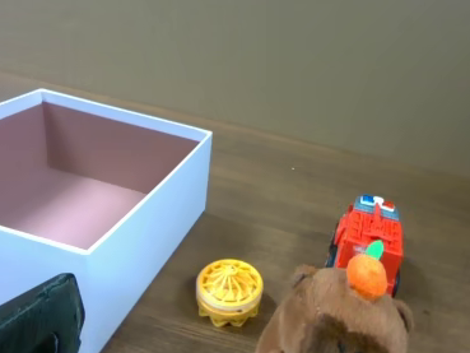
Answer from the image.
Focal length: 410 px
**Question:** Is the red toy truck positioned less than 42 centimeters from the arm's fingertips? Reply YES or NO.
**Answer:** YES

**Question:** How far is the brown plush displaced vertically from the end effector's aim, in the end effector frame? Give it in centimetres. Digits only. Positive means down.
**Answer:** 8.3

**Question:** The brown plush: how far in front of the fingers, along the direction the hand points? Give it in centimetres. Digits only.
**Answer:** 6.2

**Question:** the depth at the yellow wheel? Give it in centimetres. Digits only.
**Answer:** 32.2

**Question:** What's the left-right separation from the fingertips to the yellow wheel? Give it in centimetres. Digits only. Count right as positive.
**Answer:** -4.7

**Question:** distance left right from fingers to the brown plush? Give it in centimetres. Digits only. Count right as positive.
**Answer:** 2.0

